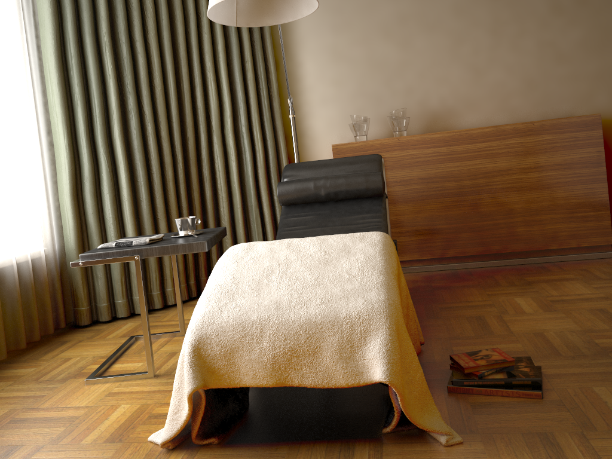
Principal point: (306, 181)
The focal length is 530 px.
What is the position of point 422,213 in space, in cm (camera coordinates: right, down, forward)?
(76, 21, 344)

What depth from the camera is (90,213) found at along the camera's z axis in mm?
3006

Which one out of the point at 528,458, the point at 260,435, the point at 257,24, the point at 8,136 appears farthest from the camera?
the point at 8,136

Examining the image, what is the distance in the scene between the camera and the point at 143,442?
158cm

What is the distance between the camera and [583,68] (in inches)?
144

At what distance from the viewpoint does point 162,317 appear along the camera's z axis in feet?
9.92

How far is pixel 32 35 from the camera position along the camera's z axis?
2.91 metres

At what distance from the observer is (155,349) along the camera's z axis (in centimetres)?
245

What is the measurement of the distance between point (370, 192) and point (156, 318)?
142cm

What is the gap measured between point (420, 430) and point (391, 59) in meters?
2.88

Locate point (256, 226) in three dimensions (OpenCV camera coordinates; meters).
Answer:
(-0.34, 0.30, 3.62)

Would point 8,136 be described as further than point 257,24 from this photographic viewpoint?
Yes

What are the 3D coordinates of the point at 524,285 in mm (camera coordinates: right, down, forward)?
(1181, 562, 2854)

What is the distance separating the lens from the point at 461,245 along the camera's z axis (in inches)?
134

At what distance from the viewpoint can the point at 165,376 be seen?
2.10 metres

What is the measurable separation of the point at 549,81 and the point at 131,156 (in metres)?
2.85

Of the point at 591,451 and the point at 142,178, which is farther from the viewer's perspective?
the point at 142,178

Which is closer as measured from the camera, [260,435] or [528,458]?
[528,458]

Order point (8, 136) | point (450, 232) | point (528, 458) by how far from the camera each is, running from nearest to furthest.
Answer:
point (528, 458)
point (8, 136)
point (450, 232)

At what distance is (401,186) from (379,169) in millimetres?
625

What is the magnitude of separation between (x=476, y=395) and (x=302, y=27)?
2989 mm

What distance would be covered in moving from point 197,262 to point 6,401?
1.54 metres

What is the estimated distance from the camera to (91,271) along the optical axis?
306cm
